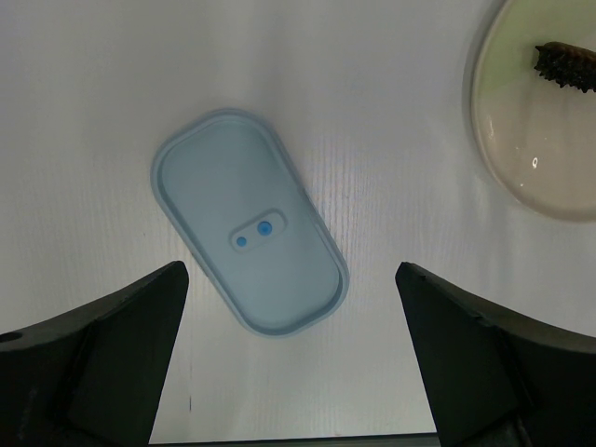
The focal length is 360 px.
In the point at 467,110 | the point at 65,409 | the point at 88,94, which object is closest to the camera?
the point at 65,409

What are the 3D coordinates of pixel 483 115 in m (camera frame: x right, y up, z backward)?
(0.142, 0.086, -0.277)

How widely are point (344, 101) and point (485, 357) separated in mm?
226

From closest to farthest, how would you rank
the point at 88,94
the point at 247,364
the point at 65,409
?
the point at 65,409
the point at 88,94
the point at 247,364

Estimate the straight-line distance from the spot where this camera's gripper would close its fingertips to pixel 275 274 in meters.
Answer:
0.151

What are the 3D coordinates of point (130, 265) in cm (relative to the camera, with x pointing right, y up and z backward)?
(-13.4, -3.1, -28.8)

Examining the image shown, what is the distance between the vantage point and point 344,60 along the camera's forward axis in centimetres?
26.5

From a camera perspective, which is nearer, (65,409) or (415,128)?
(65,409)

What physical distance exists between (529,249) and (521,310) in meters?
0.059

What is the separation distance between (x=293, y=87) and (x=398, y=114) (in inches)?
3.23

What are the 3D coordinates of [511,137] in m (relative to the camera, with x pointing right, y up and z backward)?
(0.167, 0.070, -0.283)

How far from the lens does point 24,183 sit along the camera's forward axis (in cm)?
26.7

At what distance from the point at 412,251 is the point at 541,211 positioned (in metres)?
0.111

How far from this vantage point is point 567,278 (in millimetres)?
324

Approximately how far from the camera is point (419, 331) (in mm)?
128

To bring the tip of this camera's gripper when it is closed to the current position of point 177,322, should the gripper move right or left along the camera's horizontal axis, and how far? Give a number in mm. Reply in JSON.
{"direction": "left", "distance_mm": 45}

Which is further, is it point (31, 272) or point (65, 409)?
point (31, 272)

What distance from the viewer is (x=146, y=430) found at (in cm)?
11.1

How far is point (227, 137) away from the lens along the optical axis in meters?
0.270

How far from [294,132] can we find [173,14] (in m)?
0.116

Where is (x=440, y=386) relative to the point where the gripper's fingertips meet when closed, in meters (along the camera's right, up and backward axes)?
(0.045, -0.030, 0.039)

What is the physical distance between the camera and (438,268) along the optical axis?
311 mm

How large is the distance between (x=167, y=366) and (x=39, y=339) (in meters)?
0.062

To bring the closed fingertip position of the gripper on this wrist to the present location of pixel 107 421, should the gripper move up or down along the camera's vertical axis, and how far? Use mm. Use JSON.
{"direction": "down", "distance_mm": 28}

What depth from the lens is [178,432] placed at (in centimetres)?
32.9

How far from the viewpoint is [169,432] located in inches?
12.92

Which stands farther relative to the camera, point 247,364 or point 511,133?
point 247,364
